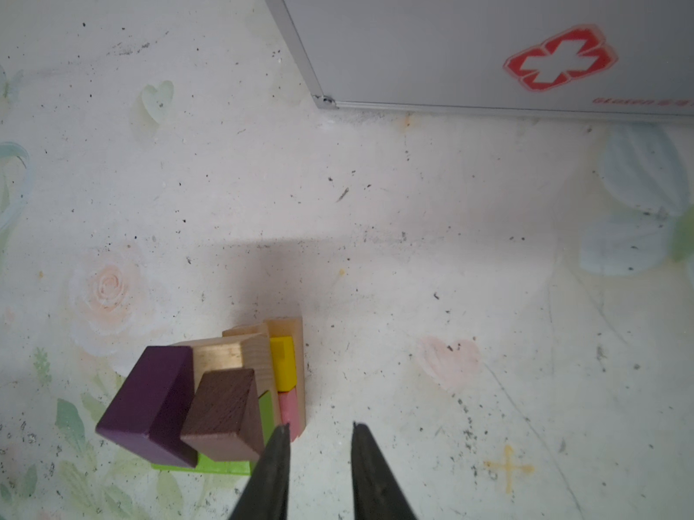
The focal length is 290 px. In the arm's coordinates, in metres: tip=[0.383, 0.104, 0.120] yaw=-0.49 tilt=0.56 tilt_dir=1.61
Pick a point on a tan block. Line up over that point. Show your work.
Tan block: at (227, 354)
Spot straight below the gripper: (366, 355)
Gap right in the picture ~ -0.058 m
Gap up in the picture ~ 0.015 m
Picture right, in the arm's axes = (cos(yaw), sin(yaw)) = (cos(-0.49), sin(-0.49)) = (0.882, -0.471)
Picture up, in the arm's axes = (-sin(yaw), cos(yaw)) = (0.471, 0.882)
Move = gap right * picture right + gap up * picture up = -0.058 * (0.882, -0.471) + 0.015 * (0.471, 0.882) = (-0.044, 0.041) m
Target = tip + move = (0.383, 0.104) + (-0.044, 0.041) = (0.339, 0.145) m
Distance to move = sqrt((-0.044)**2 + 0.041**2) = 0.060 m
Lined up to begin with (within 0.02 m)? 0.060 >= 0.02, so no
